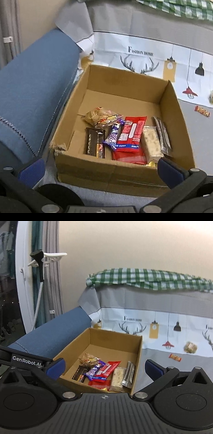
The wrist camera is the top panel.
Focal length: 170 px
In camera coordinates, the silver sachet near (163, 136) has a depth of forty-three centimetres.
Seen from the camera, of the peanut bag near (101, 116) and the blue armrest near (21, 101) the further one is the peanut bag.
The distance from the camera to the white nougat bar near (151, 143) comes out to forty centimetres.
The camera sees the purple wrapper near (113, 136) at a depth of forty centimetres.
